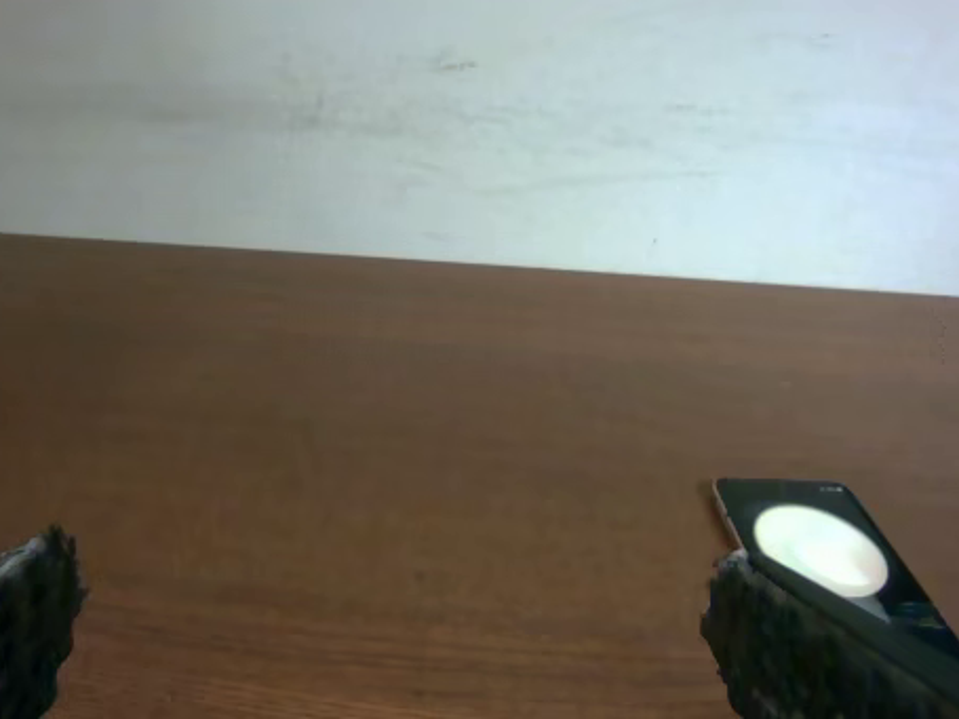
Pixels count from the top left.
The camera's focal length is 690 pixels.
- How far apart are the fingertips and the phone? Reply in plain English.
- I'd put it at 0.316m.
